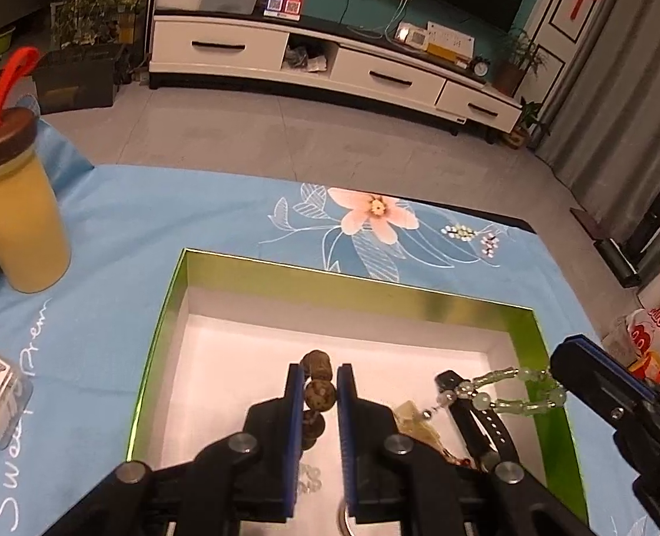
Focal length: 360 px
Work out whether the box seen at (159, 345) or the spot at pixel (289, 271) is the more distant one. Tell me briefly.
The spot at pixel (289, 271), by depth.

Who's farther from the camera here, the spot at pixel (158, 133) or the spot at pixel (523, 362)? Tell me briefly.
The spot at pixel (158, 133) is deeper.

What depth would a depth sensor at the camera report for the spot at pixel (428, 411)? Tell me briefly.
Its depth is about 25.9 centimeters.

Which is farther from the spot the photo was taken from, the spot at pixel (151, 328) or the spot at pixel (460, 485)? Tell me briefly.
The spot at pixel (151, 328) is farther.

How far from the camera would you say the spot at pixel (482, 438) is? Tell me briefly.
I'd estimate 24.3 centimeters.

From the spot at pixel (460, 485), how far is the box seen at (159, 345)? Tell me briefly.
The distance is about 15.9 centimeters.

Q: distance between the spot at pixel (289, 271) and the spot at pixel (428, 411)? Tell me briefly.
They're about 15.3 centimeters apart.

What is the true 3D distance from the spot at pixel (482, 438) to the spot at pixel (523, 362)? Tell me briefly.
Approximately 7.3 centimeters.

